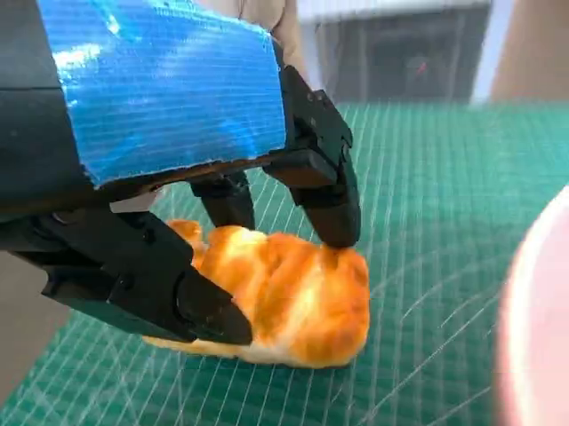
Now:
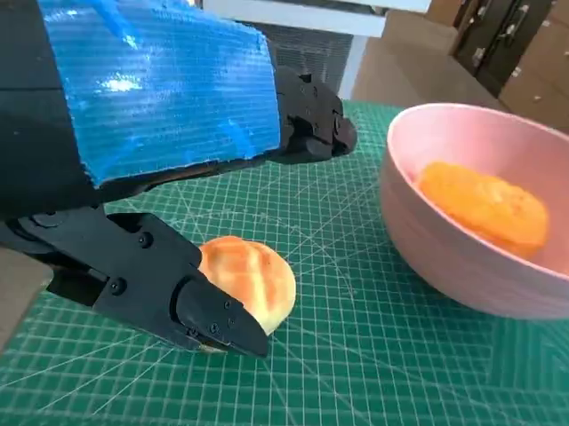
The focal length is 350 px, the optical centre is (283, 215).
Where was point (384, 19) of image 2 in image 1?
out of view
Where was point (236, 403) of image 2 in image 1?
out of view
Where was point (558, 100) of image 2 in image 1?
out of view
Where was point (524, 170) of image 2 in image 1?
out of view
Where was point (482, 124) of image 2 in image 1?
out of view
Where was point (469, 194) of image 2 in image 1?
out of view
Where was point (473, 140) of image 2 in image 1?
out of view
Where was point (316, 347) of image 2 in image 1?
out of view
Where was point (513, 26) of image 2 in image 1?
out of view
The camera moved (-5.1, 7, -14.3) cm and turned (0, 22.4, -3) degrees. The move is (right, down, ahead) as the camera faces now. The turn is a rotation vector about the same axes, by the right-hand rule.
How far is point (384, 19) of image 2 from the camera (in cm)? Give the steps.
In image 1: out of view, so can't triangulate
Estimated depth ≈ 99.8 cm
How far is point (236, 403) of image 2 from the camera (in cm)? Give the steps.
In image 1: out of view, so can't triangulate
Estimated depth ≈ 19.4 cm
